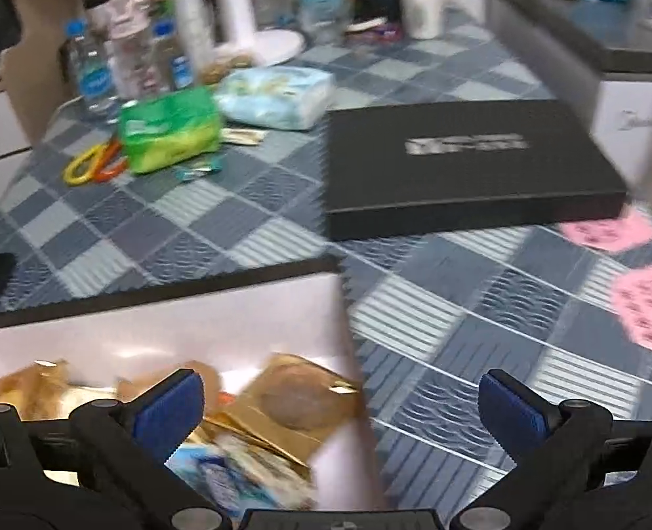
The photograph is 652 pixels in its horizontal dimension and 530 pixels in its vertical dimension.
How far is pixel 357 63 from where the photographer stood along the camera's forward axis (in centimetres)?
79.6

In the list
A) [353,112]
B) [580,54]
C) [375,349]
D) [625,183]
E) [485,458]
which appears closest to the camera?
[485,458]

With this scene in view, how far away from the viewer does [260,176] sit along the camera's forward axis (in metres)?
0.588

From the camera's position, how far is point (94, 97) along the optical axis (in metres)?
0.789

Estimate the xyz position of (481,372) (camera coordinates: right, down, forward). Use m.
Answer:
(0.123, 0.086, 0.369)

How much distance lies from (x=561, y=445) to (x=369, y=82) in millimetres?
738

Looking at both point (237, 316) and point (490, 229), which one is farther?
point (490, 229)

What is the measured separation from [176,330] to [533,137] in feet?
1.433

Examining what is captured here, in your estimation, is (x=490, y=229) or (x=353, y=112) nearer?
(x=490, y=229)

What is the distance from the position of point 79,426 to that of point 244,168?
0.550m

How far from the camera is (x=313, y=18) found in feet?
2.863

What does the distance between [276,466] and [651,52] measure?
2.736 ft

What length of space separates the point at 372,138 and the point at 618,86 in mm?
493

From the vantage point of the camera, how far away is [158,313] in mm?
327

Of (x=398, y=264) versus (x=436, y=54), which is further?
(x=436, y=54)

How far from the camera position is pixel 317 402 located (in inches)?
12.85

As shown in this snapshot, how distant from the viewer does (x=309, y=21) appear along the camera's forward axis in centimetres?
86.9

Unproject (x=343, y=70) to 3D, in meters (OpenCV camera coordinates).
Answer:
(0.028, -0.327, 0.781)

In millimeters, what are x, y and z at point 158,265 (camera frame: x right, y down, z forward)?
(-178, 1, 499)

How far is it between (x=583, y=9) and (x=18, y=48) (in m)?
1.150

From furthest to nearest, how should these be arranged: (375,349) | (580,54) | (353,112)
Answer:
(580,54), (353,112), (375,349)

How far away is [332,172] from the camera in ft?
1.672

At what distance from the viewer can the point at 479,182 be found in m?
0.473
